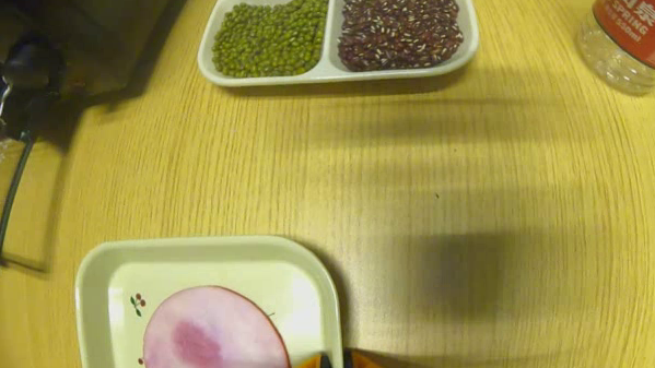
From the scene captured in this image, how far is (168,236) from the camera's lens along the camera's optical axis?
17.1cm

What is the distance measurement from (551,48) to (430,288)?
16.7 centimetres

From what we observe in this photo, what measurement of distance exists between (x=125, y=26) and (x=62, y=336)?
0.244m

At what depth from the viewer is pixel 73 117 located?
0.751 ft

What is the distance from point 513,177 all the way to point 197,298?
0.162m

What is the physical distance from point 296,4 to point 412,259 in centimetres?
17.4

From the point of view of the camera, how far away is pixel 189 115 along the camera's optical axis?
0.193 meters

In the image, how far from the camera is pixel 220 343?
14.2cm

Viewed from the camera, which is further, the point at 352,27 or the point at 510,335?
the point at 352,27

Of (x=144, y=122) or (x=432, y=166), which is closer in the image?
(x=432, y=166)

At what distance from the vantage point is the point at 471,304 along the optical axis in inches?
5.11

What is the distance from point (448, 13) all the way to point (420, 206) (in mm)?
125

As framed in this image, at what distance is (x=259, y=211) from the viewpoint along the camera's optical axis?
0.536ft

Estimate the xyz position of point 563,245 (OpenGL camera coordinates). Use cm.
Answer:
(10.5, -2.8, -12.8)

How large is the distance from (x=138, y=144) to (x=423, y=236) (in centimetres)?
17.8

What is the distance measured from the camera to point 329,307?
0.434 ft

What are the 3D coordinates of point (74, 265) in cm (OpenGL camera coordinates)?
(-17.1, -5.8, -18.4)

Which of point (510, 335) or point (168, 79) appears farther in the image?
point (168, 79)

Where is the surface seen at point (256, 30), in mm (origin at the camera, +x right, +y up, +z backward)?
(-43, 107, -191)

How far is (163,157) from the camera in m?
0.188

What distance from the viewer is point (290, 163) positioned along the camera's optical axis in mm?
168
